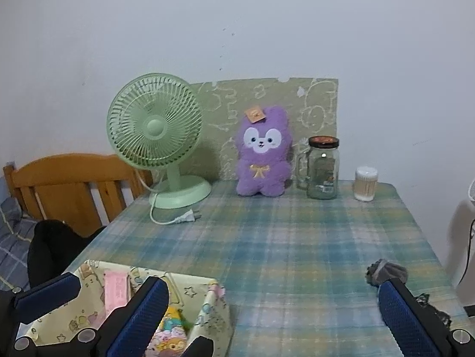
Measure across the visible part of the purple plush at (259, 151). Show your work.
Physical size ~ 12.1 cm
Edges: (238, 151), (288, 151)
Size in the image = 288 - 238 = 50 px
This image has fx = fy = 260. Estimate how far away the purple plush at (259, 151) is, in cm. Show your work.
Depth = focal length * physical size / size in the image = 260 * 12.1 / 50 = 62.9 cm
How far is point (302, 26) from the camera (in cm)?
54.1
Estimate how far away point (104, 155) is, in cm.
74.5
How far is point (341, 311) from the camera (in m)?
0.333
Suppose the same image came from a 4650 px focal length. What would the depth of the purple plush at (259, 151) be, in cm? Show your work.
Depth = focal length * physical size / size in the image = 4650 * 12.1 / 50 = 1125.3 cm
